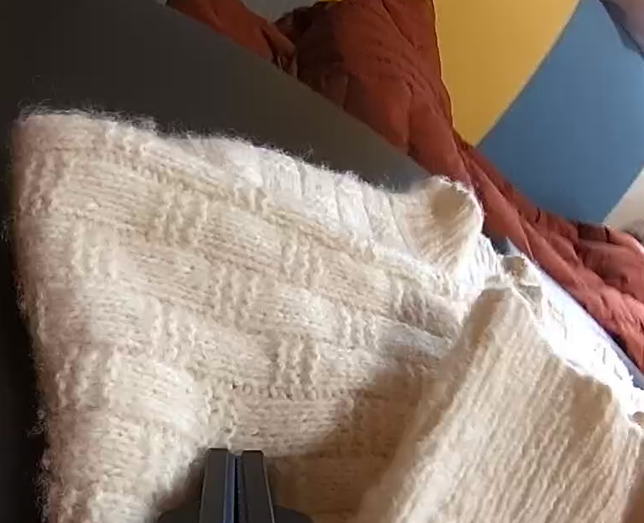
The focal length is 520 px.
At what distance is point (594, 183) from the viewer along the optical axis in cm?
96.1

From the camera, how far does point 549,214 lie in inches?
37.52

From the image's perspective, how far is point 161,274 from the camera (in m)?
0.134

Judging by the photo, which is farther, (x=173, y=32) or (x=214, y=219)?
(x=173, y=32)

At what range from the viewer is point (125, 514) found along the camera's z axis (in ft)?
0.303

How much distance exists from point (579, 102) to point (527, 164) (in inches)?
6.60

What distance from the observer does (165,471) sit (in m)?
0.104

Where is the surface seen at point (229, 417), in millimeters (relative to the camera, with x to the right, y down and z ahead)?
(-23, 39, 124)

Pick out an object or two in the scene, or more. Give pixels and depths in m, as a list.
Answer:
- cream knitted sweater [240,287]: 0.144 m

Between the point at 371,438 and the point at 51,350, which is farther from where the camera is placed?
the point at 371,438

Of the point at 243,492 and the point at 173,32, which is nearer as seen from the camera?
the point at 243,492

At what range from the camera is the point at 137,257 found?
13.2 centimetres

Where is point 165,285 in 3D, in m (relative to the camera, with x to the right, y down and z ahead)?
(-0.041, 0.006, 0.133)

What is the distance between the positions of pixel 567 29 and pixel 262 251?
0.918 metres

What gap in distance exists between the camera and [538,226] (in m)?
0.866

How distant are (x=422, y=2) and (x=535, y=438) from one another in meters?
0.611

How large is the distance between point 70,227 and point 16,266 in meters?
0.018

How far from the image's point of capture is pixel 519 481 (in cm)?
13.6
